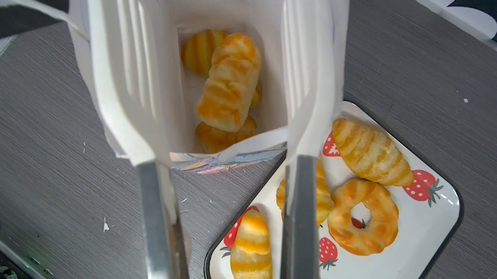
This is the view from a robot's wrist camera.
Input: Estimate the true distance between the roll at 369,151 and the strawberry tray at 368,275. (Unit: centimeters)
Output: 18.0 centimeters
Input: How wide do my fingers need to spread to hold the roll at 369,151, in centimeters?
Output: 7.0 centimeters
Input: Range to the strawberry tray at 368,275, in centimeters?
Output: 35.0 centimeters
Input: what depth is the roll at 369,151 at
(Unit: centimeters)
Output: 32.9 centimeters
